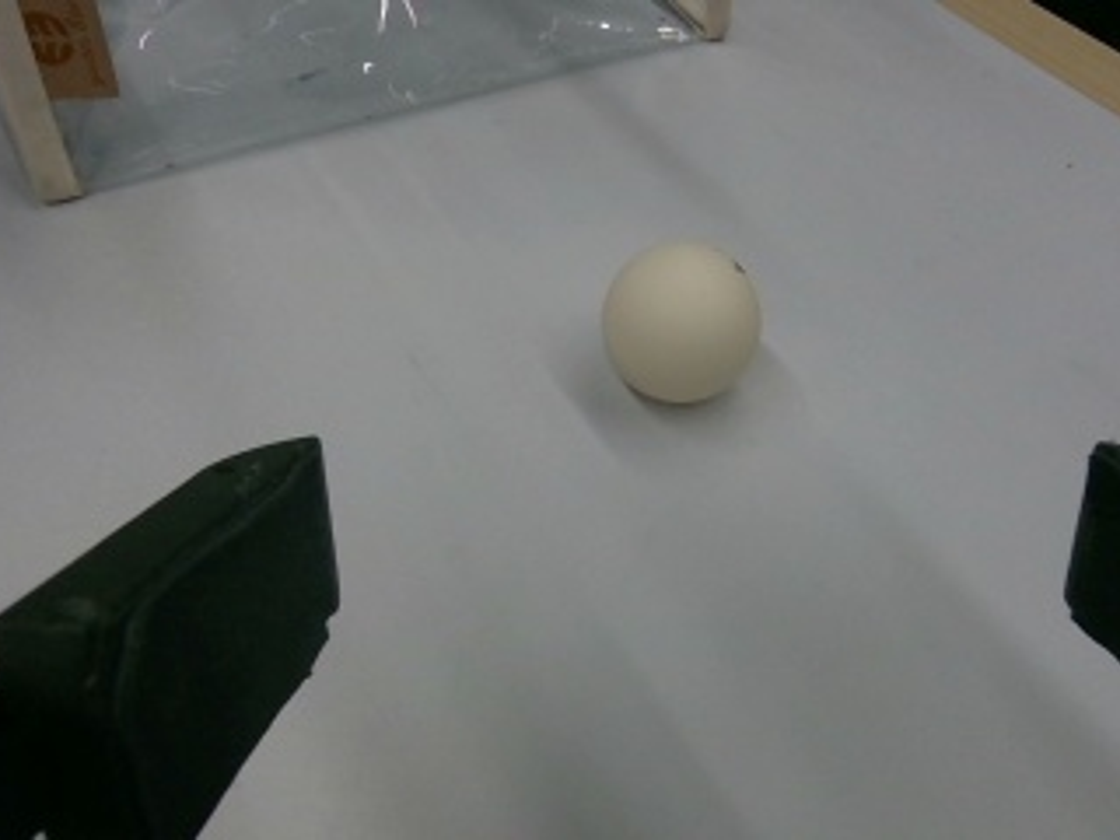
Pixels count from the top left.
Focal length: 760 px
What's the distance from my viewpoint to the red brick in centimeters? This image doesn't seem to have a red brick in it.
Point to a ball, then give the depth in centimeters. (680, 323), 17.6 centimeters
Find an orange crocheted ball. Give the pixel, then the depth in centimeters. I can't find the orange crocheted ball in this picture.
